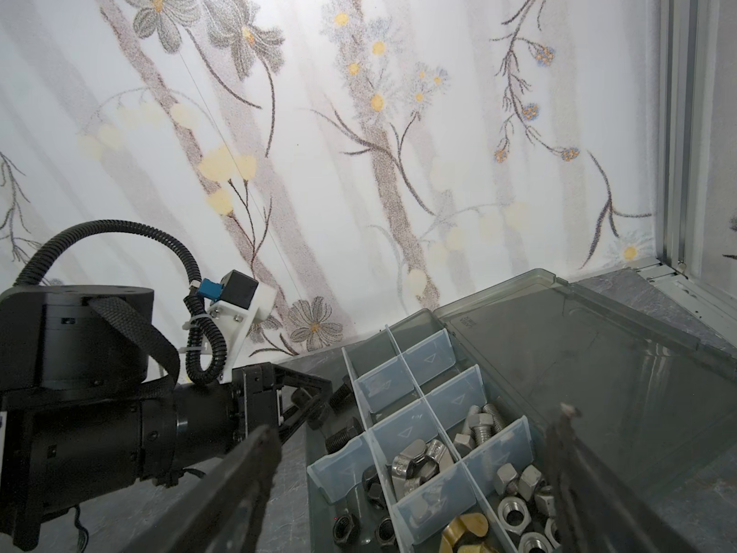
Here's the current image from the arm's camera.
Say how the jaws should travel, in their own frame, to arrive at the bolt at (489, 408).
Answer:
8.8 centimeters right, 18.1 centimeters down and 16.3 centimeters forward
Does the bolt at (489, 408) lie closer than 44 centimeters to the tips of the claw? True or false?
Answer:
True
